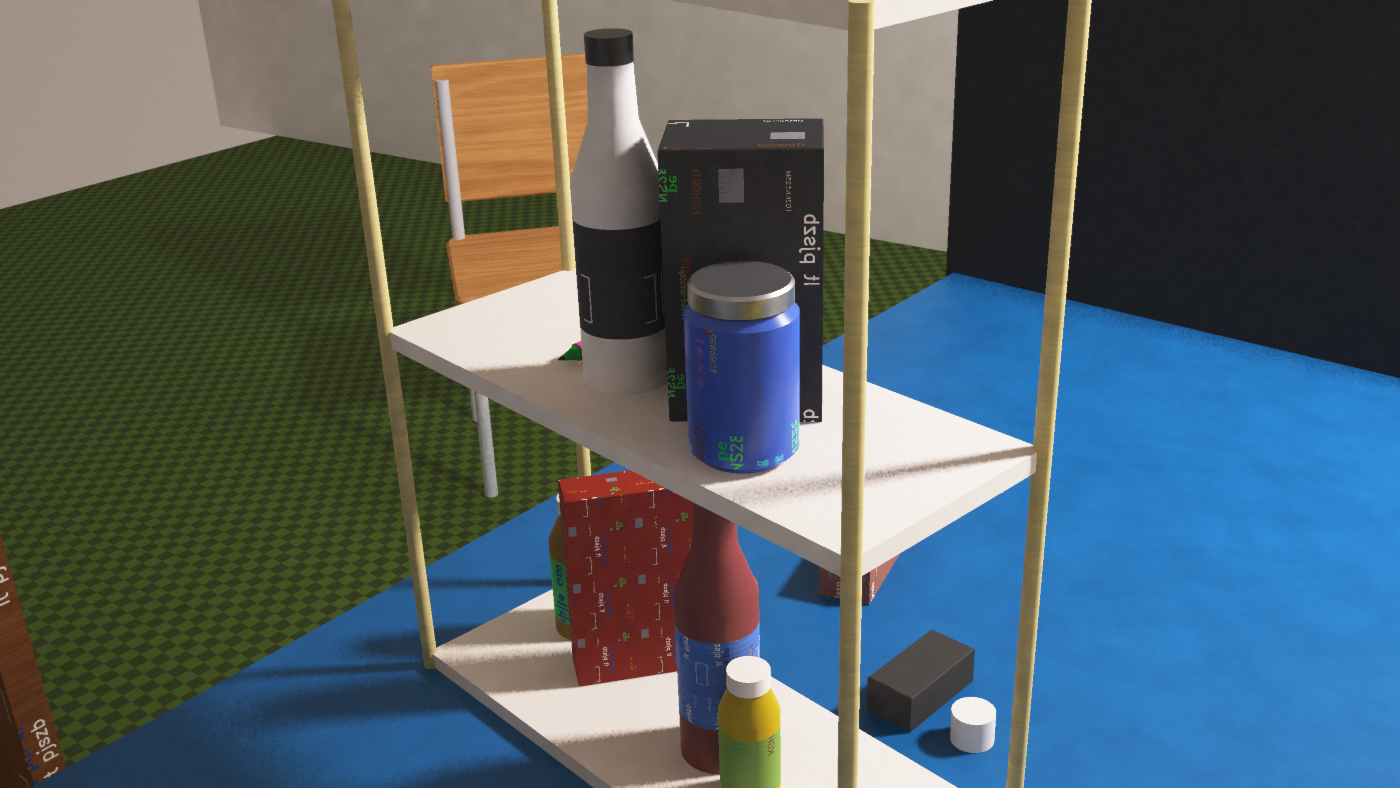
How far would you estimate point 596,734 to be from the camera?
3.547 ft

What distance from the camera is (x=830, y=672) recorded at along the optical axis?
116.4cm

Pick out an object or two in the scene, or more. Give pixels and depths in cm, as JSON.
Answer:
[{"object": "block", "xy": [920, 680], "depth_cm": 109.9}, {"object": "box", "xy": [622, 573], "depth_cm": 109.8}]

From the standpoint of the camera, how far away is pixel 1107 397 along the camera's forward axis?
63.22 inches

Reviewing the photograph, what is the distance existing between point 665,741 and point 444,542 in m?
1.924

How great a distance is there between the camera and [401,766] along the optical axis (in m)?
1.076

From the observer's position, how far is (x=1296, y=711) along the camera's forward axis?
3.615ft

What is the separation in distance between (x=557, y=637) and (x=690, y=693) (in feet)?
0.702

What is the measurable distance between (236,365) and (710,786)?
9.946 ft

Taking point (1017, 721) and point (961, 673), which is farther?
point (961, 673)

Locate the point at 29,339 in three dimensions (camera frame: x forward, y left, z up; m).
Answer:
(3.977, 1.869, 0.152)

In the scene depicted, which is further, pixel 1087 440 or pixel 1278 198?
pixel 1278 198

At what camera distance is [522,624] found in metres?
1.215

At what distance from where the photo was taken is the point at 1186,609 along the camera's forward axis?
4.033ft

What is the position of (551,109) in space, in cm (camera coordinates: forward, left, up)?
(110.4, 11.5, 22.0)

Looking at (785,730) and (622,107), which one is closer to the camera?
(622,107)

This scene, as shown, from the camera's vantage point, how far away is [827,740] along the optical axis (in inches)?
41.99

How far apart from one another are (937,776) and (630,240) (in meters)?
0.448
